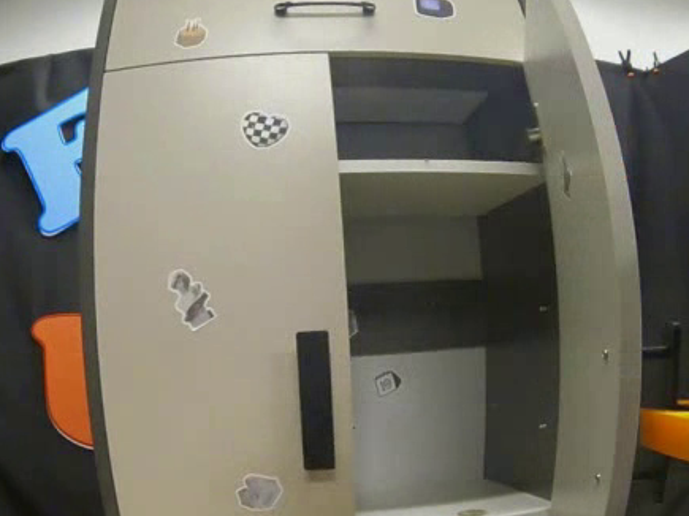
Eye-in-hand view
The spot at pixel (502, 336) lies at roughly 69 centimetres from the camera.
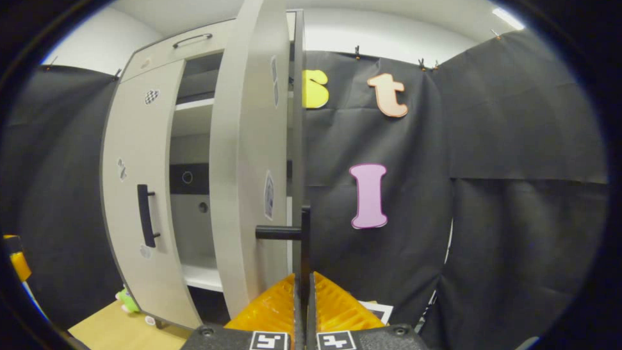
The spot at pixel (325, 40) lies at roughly 92 centimetres from the camera.
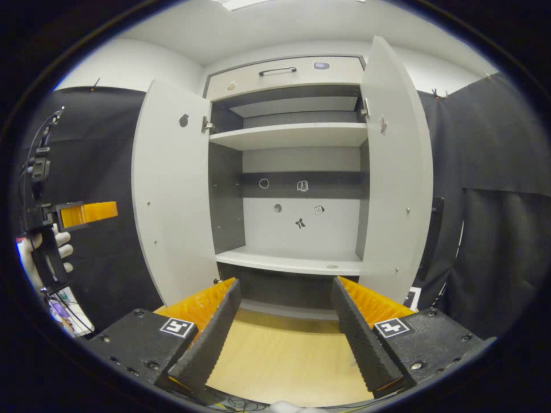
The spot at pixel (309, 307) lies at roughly 63 centimetres from the camera.
